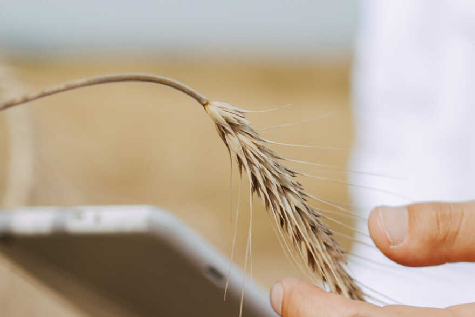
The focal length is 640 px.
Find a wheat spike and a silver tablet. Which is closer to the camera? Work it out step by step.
Wheat spike: pixel (283, 199), depth ~ 20.2 cm
Silver tablet: pixel (146, 283), depth ~ 32.8 cm
Depths: 20.2 < 32.8
Answer: wheat spike
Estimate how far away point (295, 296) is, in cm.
20.2
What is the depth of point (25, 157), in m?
0.456
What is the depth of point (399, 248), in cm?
21.8
